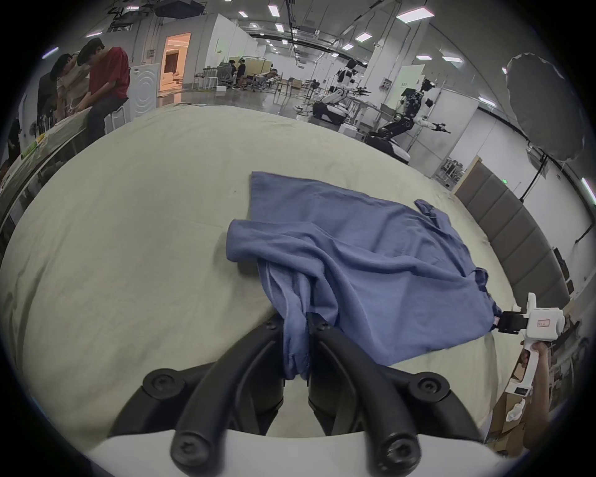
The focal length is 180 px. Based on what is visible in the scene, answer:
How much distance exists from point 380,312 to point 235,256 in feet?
0.508

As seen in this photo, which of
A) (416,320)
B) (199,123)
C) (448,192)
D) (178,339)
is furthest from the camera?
(448,192)

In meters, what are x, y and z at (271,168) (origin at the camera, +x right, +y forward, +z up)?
(-0.051, 0.322, 0.137)

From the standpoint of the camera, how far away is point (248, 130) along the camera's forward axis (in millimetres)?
453

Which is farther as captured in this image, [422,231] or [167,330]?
[422,231]

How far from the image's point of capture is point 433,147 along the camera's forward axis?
6.885 feet

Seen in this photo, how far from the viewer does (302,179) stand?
12.57 inches

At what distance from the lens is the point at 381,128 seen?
2.066 meters

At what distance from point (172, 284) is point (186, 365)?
7.7 cm

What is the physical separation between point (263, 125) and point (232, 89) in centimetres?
616.5

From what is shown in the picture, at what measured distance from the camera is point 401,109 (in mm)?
1837

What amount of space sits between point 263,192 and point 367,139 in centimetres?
260.3

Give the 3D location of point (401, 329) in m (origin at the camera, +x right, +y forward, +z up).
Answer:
(0.111, 0.153, -0.097)

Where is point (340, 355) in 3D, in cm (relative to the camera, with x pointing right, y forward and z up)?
(1.7, 6.1, -4.8)

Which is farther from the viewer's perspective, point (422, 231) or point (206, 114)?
point (206, 114)

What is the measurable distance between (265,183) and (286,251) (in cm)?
16.5

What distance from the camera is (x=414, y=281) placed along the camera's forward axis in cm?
20.2

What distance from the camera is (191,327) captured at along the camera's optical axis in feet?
0.397

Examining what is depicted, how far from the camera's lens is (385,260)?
0.197 m

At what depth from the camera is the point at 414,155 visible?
8.468 ft

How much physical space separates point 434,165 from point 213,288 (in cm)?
323.3

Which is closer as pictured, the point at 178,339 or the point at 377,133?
the point at 178,339

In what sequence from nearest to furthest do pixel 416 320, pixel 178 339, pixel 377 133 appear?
pixel 178 339, pixel 416 320, pixel 377 133
